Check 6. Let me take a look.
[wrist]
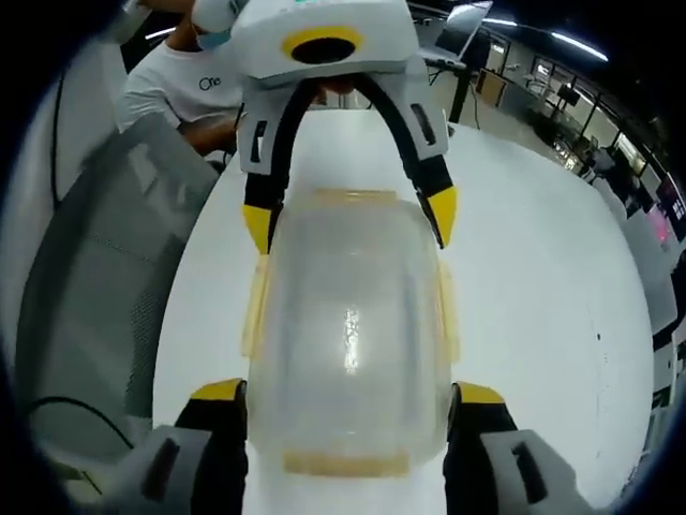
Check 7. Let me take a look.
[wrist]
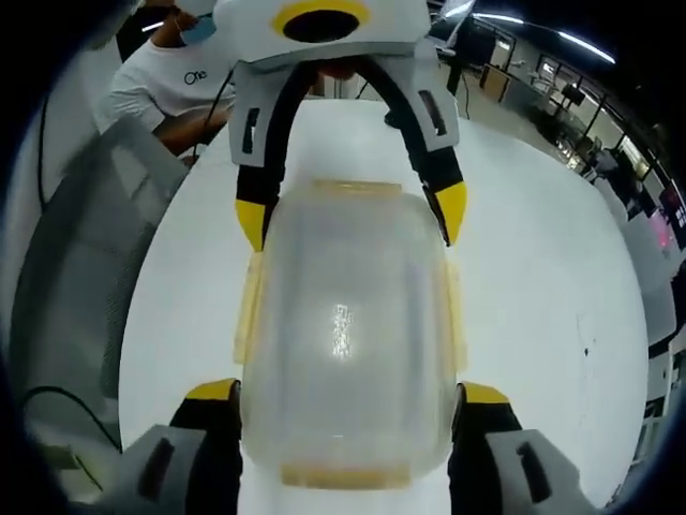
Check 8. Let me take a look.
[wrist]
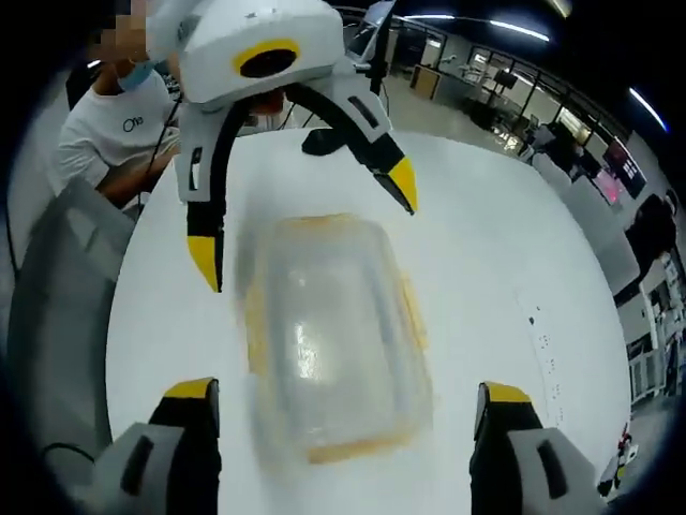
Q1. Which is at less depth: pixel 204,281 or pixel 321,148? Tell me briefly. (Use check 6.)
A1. Should be pixel 204,281.

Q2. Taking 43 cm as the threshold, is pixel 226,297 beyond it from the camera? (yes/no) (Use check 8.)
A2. no

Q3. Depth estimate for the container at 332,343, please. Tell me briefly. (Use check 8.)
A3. Roughly 20.9 cm from the viewpoint.

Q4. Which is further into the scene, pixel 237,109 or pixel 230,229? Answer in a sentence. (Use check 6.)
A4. Pixel 237,109 is deeper.

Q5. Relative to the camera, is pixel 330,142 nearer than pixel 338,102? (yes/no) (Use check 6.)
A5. yes

